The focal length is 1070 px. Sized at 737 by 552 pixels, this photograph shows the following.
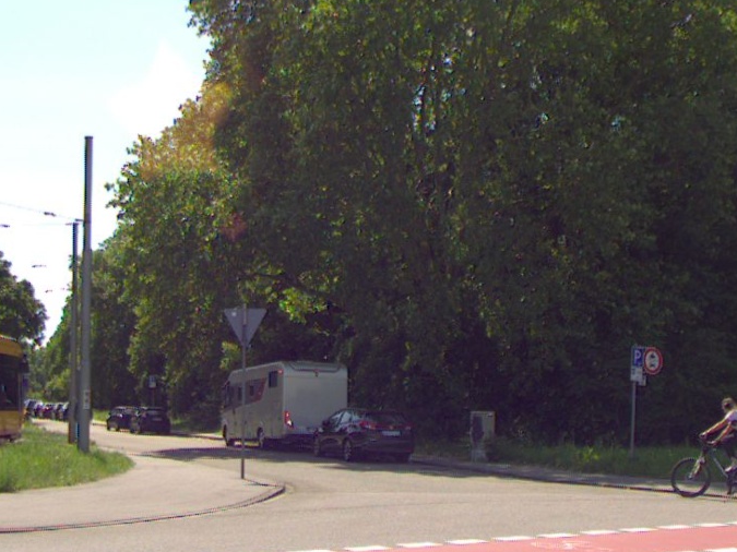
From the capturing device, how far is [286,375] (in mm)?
33676

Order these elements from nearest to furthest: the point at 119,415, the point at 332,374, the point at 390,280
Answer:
the point at 332,374, the point at 390,280, the point at 119,415

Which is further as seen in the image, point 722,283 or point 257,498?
point 722,283

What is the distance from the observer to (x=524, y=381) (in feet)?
117

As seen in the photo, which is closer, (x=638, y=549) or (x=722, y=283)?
(x=638, y=549)

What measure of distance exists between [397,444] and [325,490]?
12231 mm

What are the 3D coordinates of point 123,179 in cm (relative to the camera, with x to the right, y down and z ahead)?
(-809, -303, 3512)

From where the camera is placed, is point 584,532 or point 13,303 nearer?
point 584,532

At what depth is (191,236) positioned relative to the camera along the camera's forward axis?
1581 inches

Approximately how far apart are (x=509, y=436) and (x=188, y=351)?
39569mm

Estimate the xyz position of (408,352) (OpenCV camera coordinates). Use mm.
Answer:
(1221, 2413, 34960)

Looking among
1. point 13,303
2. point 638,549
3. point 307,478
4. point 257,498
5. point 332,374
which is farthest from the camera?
point 13,303

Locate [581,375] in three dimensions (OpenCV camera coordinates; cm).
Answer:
(655, 305, 3433)

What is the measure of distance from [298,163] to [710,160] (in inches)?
490

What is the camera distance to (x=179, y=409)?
2331 inches

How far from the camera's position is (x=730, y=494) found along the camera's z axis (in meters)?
18.5

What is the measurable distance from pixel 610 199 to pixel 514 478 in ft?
45.1

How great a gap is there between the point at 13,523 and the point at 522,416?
2485 cm

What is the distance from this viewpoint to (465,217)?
33.7m

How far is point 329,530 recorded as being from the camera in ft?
38.6

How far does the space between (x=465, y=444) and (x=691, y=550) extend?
18785 mm

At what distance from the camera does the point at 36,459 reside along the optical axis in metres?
20.1

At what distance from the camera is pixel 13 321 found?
74.0 metres
